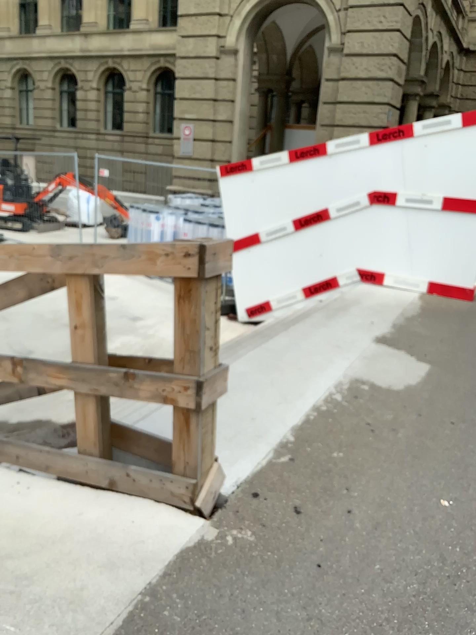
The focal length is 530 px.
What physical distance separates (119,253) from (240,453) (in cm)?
118

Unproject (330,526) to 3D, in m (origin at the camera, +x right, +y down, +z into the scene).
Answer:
(0.37, 0.85, 2.17)

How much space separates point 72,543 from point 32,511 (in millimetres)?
328

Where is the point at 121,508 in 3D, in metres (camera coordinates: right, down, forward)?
(-0.49, 0.80, 2.21)

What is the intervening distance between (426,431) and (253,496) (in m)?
1.22

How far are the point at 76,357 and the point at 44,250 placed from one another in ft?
1.56

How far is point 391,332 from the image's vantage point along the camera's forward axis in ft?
15.2

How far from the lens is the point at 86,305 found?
224 centimetres

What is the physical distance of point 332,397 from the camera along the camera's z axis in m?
3.35

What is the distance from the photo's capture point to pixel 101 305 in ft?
7.50

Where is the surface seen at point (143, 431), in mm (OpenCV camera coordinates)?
(-437, 532, 2451)

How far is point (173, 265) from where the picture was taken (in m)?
1.94

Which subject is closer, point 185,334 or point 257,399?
point 185,334

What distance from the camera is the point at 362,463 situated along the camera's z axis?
263 cm

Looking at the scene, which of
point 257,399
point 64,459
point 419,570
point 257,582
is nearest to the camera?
point 257,582

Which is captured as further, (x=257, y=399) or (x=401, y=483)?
(x=257, y=399)

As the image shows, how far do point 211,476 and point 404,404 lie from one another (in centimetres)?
159

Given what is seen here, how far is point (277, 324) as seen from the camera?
4605mm

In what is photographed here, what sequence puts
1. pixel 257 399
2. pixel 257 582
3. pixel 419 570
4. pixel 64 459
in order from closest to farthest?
1. pixel 257 582
2. pixel 419 570
3. pixel 64 459
4. pixel 257 399

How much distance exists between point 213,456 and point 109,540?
52 centimetres

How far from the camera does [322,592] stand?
72.4 inches

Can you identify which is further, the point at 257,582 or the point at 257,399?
the point at 257,399

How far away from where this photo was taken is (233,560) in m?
1.94
